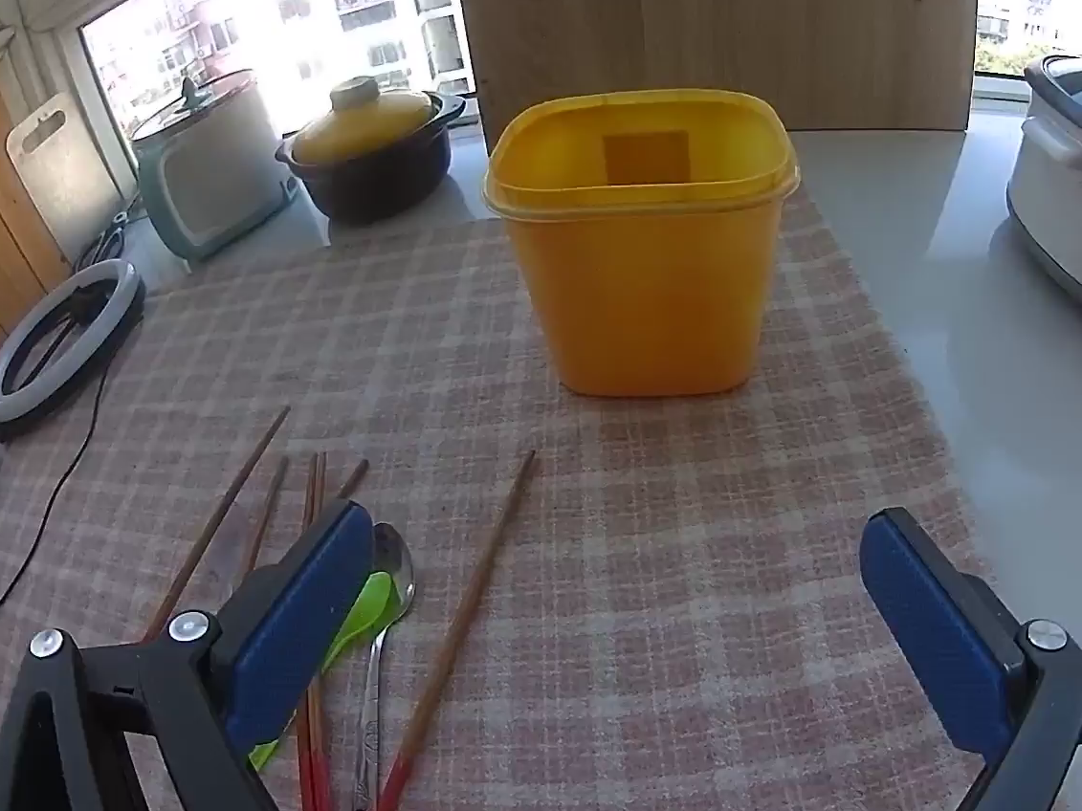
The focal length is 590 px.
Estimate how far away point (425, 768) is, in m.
0.196
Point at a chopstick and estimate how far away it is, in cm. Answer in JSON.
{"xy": [461, 624], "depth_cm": 24.8}
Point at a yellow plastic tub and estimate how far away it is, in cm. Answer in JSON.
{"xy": [642, 205], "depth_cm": 23.5}
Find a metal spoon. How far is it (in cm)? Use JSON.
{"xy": [392, 555], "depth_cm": 27.0}
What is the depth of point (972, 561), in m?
0.231
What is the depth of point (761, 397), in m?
0.331
